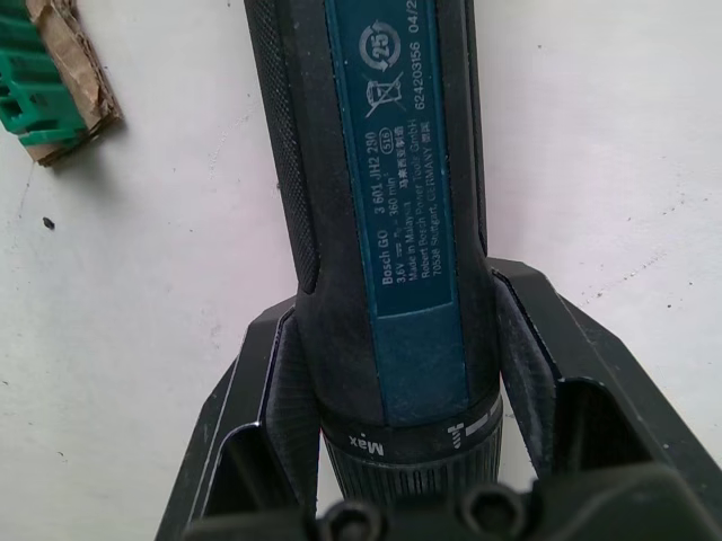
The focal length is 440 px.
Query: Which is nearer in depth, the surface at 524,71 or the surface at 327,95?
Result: the surface at 327,95
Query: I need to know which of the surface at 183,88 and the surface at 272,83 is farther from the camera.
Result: the surface at 183,88
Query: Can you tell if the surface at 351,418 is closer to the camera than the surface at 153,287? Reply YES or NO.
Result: YES
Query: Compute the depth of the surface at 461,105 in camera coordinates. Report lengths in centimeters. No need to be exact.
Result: ~7 cm
